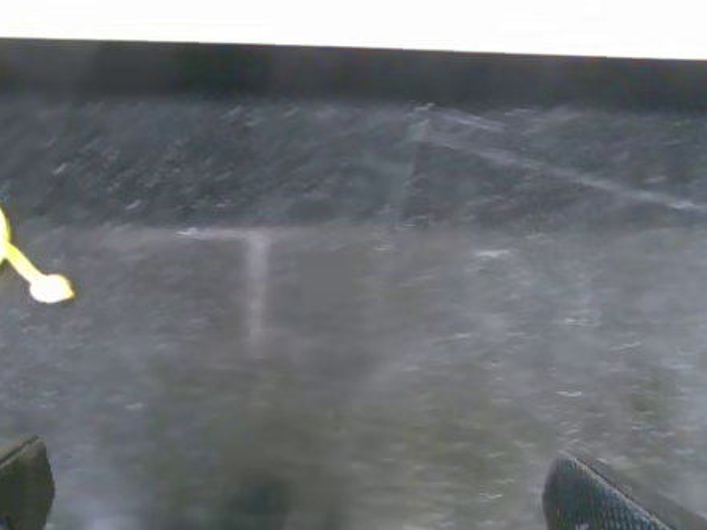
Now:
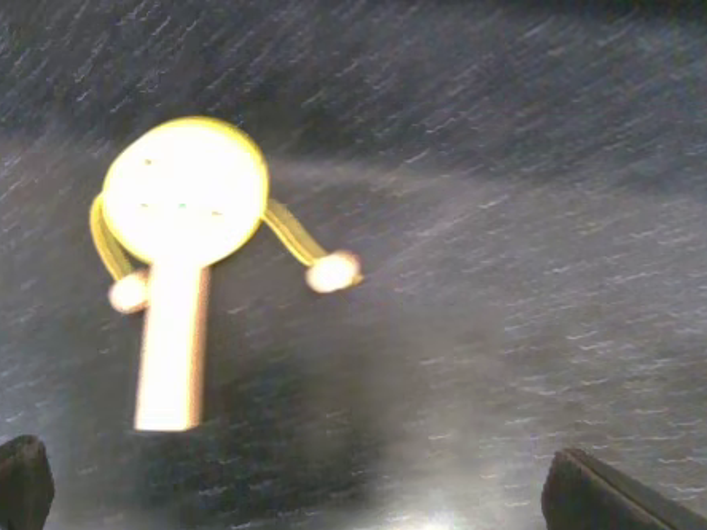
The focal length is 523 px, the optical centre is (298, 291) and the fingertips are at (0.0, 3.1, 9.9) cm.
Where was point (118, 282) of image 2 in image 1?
out of view
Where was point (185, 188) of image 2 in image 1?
out of view
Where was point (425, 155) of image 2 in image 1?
[141, 202]
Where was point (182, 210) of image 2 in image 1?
out of view
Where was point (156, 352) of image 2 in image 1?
out of view
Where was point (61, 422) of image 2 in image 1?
out of view
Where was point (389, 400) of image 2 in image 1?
[94, 380]
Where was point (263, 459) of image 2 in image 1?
out of view
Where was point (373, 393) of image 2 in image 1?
[82, 376]
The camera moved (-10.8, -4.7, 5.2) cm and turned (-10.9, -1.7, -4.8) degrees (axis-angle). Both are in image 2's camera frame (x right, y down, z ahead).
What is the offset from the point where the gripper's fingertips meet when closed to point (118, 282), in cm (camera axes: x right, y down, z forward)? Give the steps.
Match in image 1: out of view, so can't triangulate
Depth ≈ 15.9 cm
Right of the camera = (x − centre x) × depth ÷ focal length = (118 − 298) × 15.9 ÷ 523 = -5.5 cm
Down from the camera = (y − centre y) × depth ÷ focal length = (282 − 291) × 15.9 ÷ 523 = -0.3 cm
From the fingertips = (right, down, depth) − fingertips = (-5.5, -0.3, 15.9) − (0.0, 3.1, 9.9) = (-5.5, -3.4, 6.0) cm
Would the fingertips close on that exact spot? no
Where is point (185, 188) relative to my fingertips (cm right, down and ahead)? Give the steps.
Match in image 1: out of view, so can't triangulate
Depth ≈ 16.1 cm
Right of the camera = (x − centre x) × depth ÷ focal length = (185 − 298) × 16.1 ÷ 523 = -3.5 cm
Down from the camera = (y − centre y) × depth ÷ focal length = (188 − 291) × 16.1 ÷ 523 = -3.2 cm
From the fingertips = (right, down, depth) − fingertips = (-3.5, -3.2, 16.1) − (0.0, 3.1, 9.9) = (-3.5, -6.3, 6.2) cm
Would the fingertips close on that exact spot? no
